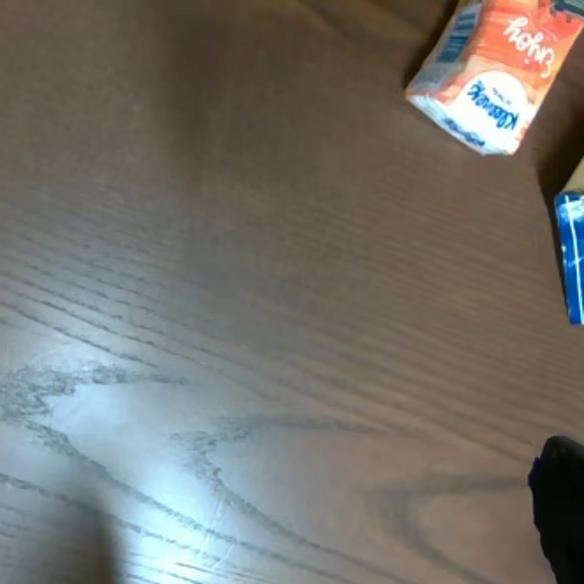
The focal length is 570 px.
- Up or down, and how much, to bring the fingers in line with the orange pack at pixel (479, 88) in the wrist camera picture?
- I'd say 1.3 inches up.
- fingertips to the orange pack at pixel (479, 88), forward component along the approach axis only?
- 7.3 inches.
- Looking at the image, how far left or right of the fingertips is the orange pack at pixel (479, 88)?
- Roughly 3.9 inches right.
